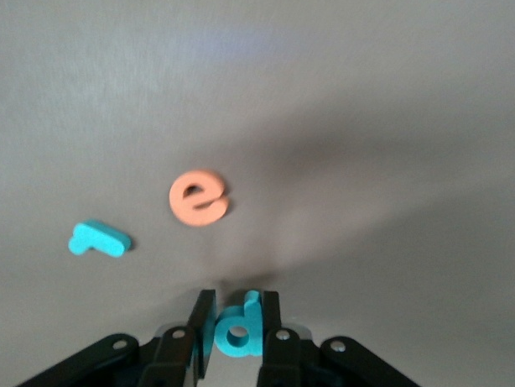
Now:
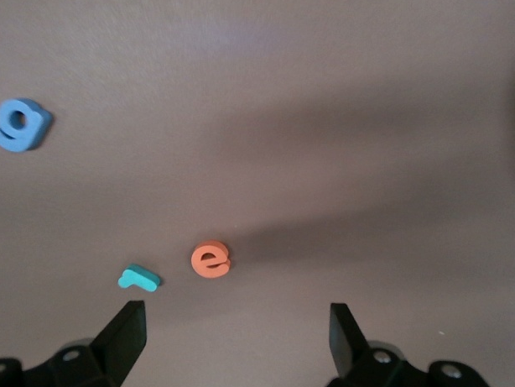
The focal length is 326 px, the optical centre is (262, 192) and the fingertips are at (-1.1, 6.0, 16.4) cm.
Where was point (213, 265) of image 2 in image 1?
[201, 205]
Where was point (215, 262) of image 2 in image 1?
[205, 199]
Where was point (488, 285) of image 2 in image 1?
out of view
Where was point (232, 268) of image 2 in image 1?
[231, 211]
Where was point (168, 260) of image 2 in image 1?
[140, 207]
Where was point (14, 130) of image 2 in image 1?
out of view
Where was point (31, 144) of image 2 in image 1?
out of view
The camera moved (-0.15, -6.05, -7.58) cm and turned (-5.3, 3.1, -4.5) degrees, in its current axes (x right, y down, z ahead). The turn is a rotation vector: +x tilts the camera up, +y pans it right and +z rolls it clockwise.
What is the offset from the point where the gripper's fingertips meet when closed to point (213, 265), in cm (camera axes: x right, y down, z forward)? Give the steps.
In image 1: (201, 205)
Lens distortion: small
With the camera's turn undone = (201, 205) rotated by (5.3, -3.1, 4.5) degrees = (183, 169)
Shift in y = 169 - 265 = -96 px
Pixels from centre = 169 - 192 = -23 px
Depth = (focal length * move down - pixels from centre * move ahead) / shift = (326 * (-6.05) - (-23) * (-7.58)) / (-96) = (-1972.3 - 174.34) / (-96) = -2146.64 / (-96) = 22.4 cm
Right of the camera = (x - centre x) * depth / focal length = (213 - 262) * 22.4 / 326 = -3.4 cm
Down from the camera = (y - centre y) * depth / focal length = (265 - 192) * 22.4 / 326 = 5.0 cm
From the fingertips = (right, down, depth) - fingertips = (-3.4, 5.0, 22.4) - (-1.1, 6.0, 16.4) = (-2.3, -1.0, 6.0) cm
Between the fingers? no
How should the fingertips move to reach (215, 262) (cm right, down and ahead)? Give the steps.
In image 1: (205, 199)
Lens distortion: small
With the camera's turn undone = (205, 199) rotated by (5.3, -3.1, 4.5) degrees = (187, 163)
Shift in y = 163 - 262 = -99 px
Pixels from centre = 163 - 192 = -29 px
Depth = (focal length * move down - pixels from centre * move ahead) / shift = (326 * (-6.05) - (-29) * (-7.58)) / (-99) = (-1972.3 - 219.82) / (-99) = -2192.12 / (-99) = 22.1 cm
Right of the camera = (x - centre x) * depth / focal length = (215 - 262) * 22.1 / 326 = -3.2 cm
Down from the camera = (y - centre y) * depth / focal length = (262 - 192) * 22.1 / 326 = 4.7 cm
From the fingertips = (right, down, depth) - fingertips = (-3.2, 4.7, 22.1) - (-1.1, 6.0, 16.4) = (-2.1, -1.3, 5.7) cm
Between the fingers? no
